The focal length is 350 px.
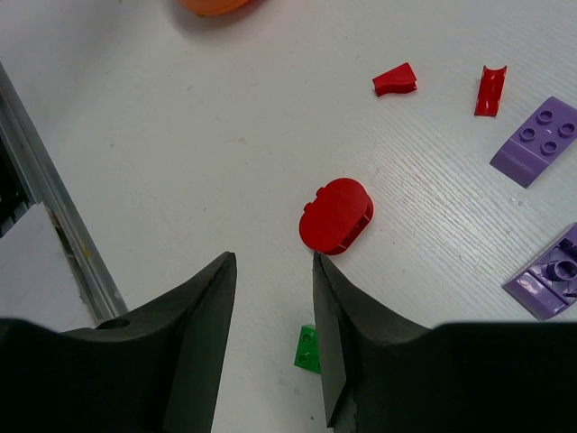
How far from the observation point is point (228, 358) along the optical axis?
319mm

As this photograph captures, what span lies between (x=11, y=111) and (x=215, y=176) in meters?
0.395

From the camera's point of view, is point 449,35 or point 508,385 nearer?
point 508,385

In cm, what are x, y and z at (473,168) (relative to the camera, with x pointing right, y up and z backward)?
(14.4, 4.2, -27.3)

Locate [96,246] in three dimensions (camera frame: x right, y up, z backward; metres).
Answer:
(-0.224, -0.029, -0.407)

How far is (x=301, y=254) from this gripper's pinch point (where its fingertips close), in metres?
0.163

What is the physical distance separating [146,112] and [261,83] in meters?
0.151

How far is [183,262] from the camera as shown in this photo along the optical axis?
357mm

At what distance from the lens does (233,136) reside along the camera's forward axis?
1.186ft

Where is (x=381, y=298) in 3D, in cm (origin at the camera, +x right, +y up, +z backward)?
(7.4, -6.1, -28.0)

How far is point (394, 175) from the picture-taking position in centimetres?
29.4

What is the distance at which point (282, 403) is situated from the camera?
0.293 m

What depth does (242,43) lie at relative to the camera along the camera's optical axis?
1.245ft

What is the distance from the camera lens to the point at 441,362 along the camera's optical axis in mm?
34

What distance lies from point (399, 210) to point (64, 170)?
417mm

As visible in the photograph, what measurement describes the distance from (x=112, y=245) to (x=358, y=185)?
0.288 m

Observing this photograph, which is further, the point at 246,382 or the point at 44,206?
the point at 44,206

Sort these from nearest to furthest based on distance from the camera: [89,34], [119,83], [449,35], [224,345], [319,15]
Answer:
[224,345] < [449,35] < [319,15] < [119,83] < [89,34]

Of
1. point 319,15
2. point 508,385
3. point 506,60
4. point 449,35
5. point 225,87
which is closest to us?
point 508,385

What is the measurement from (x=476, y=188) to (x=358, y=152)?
99 mm

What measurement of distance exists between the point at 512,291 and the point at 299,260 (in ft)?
0.530

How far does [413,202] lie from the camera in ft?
0.934

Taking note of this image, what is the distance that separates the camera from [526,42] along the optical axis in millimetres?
274

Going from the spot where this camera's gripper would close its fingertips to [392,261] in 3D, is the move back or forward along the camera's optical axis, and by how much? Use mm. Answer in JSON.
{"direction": "forward", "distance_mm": 133}

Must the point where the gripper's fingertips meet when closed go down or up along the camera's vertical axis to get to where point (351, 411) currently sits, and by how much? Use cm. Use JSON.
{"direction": "down", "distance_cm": 2.2}

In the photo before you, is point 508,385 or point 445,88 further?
point 445,88

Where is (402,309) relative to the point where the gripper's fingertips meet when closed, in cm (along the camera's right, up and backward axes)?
(9.4, -5.2, -12.4)
